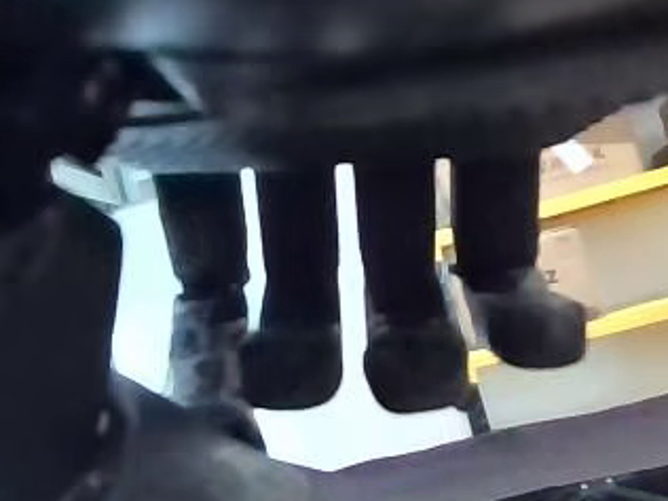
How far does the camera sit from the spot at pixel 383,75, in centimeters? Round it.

6cm

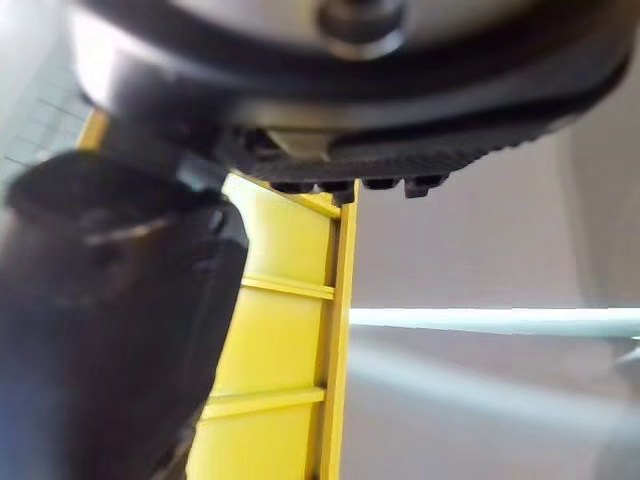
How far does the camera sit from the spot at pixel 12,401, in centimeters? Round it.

4cm

